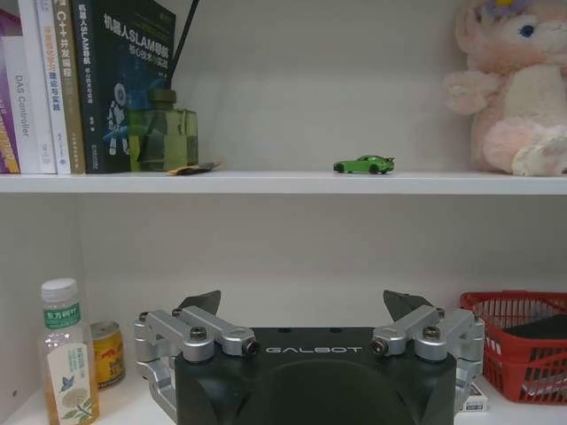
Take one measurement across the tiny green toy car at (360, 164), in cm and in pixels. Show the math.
Real span ≈ 8.1 cm
Edge pixels: (333, 164), (394, 164)
Span in the image = 394 − 333 = 61 px
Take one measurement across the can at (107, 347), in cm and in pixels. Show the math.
Real span ≈ 10.0 cm
Edge pixels: (105, 322), (112, 384)
Span in the image = √((112 − 105)² + (384 − 322)²) = 62 px
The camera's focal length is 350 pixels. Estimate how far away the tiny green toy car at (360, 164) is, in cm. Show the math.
Depth = focal length × real span ÷ span in the image = 350 × 8.1 ÷ 61 = 46.5 cm
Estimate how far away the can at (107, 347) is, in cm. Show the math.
Depth = focal length × real span ÷ span in the image = 350 × 10.0 ÷ 62 = 56.5 cm
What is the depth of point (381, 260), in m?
0.66
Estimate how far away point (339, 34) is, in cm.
58.6
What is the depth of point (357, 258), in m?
0.66
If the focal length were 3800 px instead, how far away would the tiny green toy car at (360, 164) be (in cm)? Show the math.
Depth = focal length × real span ÷ span in the image = 3800 × 8.1 ÷ 61 = 504.6 cm
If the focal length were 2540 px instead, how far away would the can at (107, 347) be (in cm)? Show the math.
Depth = focal length × real span ÷ span in the image = 2540 × 10.0 ÷ 62 = 409.7 cm
